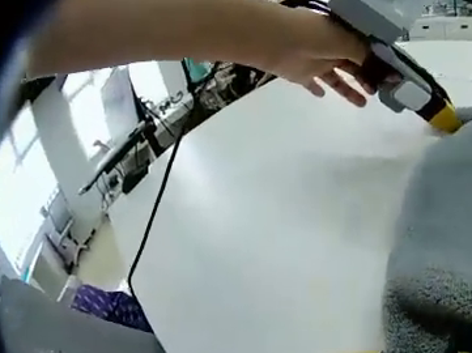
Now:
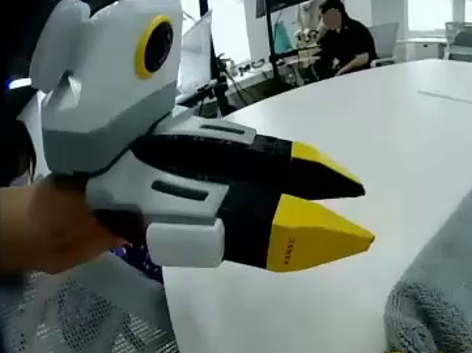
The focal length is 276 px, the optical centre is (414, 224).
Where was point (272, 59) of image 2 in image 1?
[191, 89]
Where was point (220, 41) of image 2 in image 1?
[135, 85]
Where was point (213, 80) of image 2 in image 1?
[141, 122]
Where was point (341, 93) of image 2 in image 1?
[267, 102]
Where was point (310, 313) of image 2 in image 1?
[304, 316]
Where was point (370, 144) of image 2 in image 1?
[310, 141]
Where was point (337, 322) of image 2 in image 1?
[335, 315]
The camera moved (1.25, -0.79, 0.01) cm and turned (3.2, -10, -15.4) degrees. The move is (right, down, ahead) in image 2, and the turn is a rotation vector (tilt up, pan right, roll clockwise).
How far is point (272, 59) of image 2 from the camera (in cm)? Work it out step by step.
In image 1: (191, 89)
Lens distortion: too large to triangulate
Depth ≈ 138.3 cm
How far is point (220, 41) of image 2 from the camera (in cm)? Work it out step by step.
In image 1: (135, 85)
Lens distortion: too large to triangulate
Depth ≈ 238.5 cm
